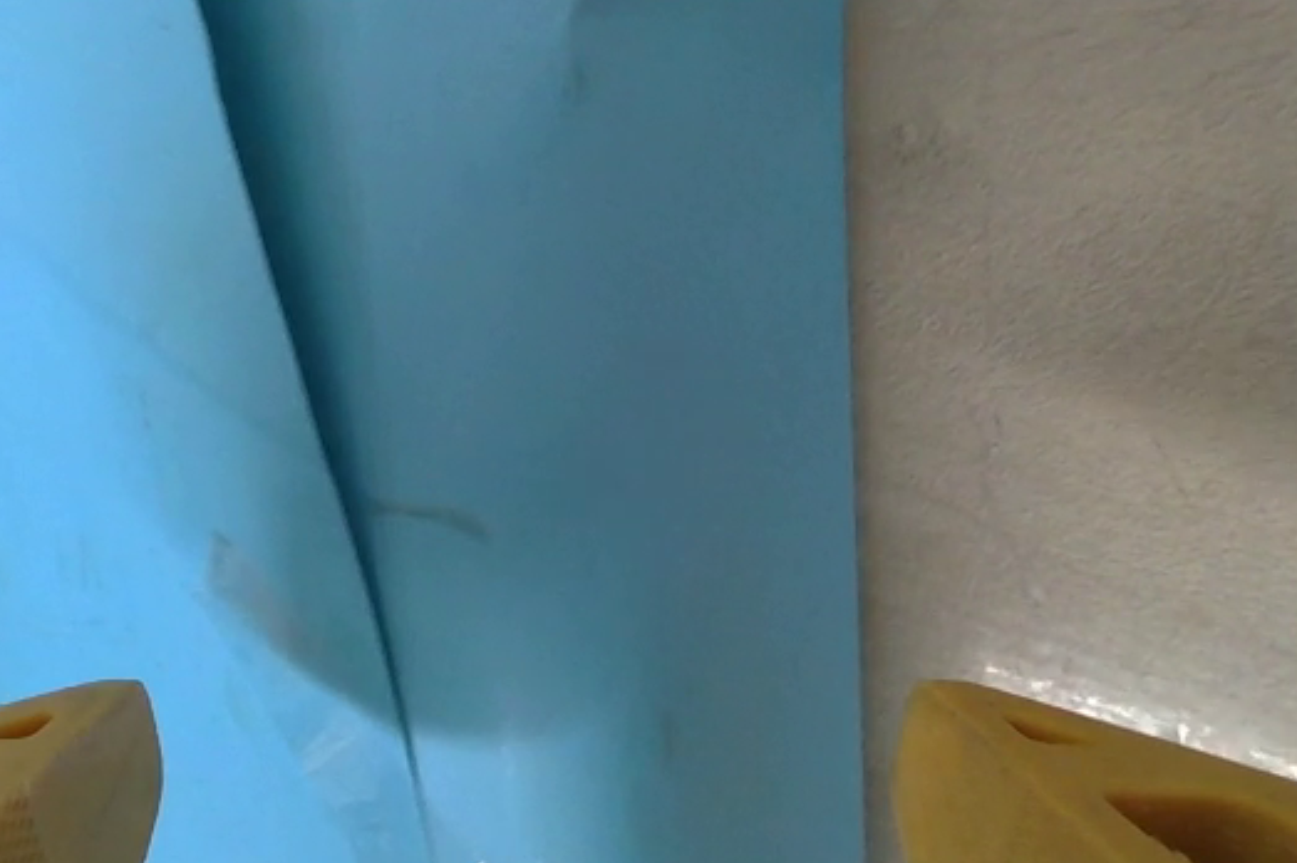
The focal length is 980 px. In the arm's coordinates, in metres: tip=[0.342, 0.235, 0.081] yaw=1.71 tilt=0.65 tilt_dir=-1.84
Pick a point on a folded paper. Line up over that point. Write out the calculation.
Folded paper: at (576, 281)
Spot straight below the gripper: (546, 710)
Error right in the picture: about 0.001 m
Error up in the picture: about 0.042 m
Picture right, in the arm's axes = (cos(yaw), sin(yaw)) = (cos(1.71), sin(1.71)) = (-0.139, 0.990)
Picture up, in the arm's axes = (-sin(yaw), cos(yaw)) = (-0.990, -0.139)
Move = error right * picture right + error up * picture up = 0.001 * (-0.139, 0.990) + 0.042 * (-0.990, -0.139) = (-0.042, -0.005) m
Goal = tip + move = (0.342, 0.235) + (-0.042, -0.005) = (0.300, 0.230) m
Length of the move = sqrt((-0.042)^2 + (-0.005)^2) = 0.042 m
Lined up before moving (within 0.02 m)? 0.042 >= 0.02, so no
